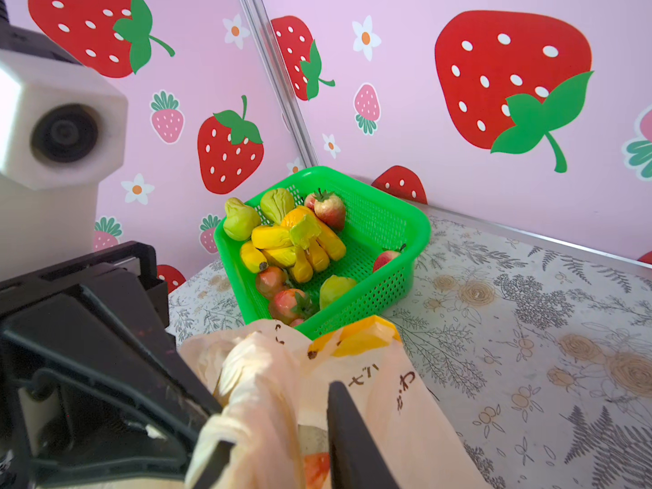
The surface at x=367, y=310 to the surface at x=298, y=34, how far, in cm?
=> 54.6
Where along the depth axis is the surface at x=1, y=354, counting from the camera, in cm?
=> 8.6
depth from camera for the surface at x=436, y=182
I need it in cm.
=> 56.5
Tell me how far into the scene the surface at x=254, y=262 sits, measured from the camera. I need it in cm.
=> 48.9
Is the separation between the surface at x=117, y=201 and the camera under 40cm?
=> no
How far from the camera would you say the surface at x=298, y=34 is, in cm?
=> 61.2
Please verify whether the lens is less than 19cm from the surface at x=367, y=310.
=> no
